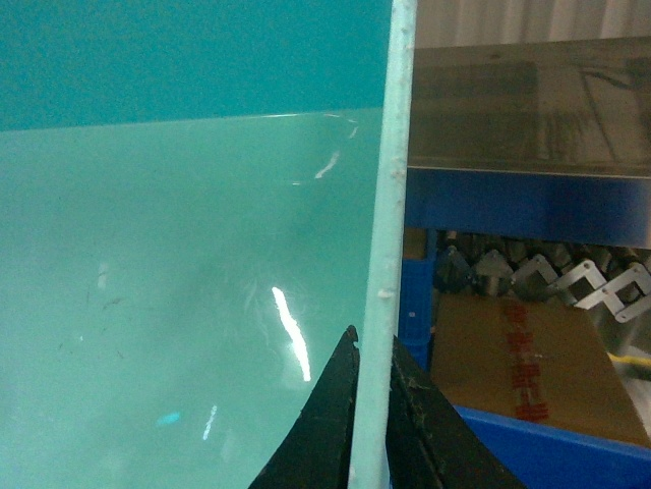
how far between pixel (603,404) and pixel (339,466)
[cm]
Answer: 92.4cm
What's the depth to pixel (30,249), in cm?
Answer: 20.3cm
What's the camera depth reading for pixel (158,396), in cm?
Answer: 16.8cm
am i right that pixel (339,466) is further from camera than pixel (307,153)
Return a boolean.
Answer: false
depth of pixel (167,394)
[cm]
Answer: 16.7cm
